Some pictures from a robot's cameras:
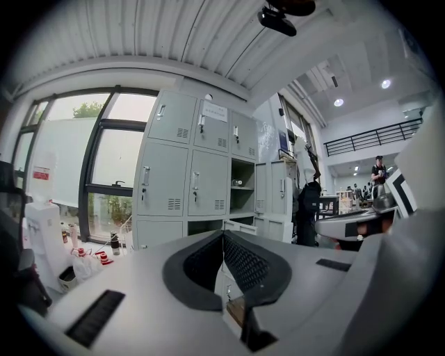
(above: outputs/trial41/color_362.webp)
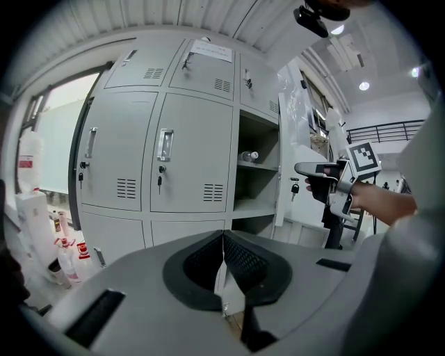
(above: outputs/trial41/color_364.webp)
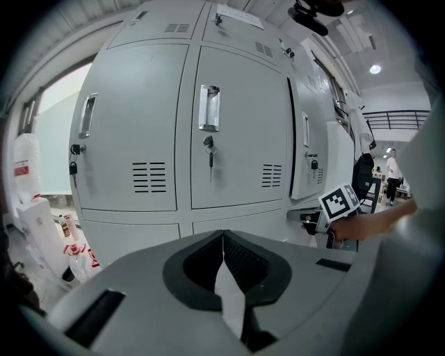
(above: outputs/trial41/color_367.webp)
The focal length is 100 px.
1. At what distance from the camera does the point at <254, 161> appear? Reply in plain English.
Around 24.4cm.
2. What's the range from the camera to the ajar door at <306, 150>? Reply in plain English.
27.4cm, roughly.
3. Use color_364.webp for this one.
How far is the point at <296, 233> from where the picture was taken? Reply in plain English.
Looks like 37.1cm.
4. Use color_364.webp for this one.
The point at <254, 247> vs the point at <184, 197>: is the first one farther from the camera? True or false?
false
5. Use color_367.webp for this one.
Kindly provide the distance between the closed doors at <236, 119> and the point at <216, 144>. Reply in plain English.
Just about 7.7cm.
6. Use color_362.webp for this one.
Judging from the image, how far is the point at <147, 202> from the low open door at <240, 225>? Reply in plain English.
Best guess: 55.3cm.
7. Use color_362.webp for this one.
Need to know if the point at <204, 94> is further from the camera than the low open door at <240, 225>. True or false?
true
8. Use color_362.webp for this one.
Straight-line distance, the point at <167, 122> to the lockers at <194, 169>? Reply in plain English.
Close to 36.4cm.
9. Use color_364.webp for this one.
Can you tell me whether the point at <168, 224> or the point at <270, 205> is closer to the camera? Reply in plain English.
Should be the point at <168, 224>.
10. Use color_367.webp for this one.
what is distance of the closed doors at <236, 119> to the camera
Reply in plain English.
21.6cm.
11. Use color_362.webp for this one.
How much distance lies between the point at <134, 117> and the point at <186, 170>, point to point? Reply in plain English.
I'd say 131.0cm.
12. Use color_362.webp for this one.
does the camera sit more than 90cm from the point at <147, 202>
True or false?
false
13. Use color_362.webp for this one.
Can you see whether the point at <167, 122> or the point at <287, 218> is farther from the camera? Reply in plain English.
The point at <287, 218> is further away.
